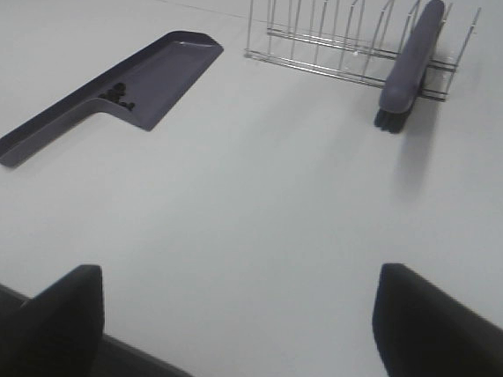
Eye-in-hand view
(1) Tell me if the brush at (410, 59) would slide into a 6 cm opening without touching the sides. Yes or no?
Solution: Yes
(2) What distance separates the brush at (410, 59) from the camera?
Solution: 466 mm
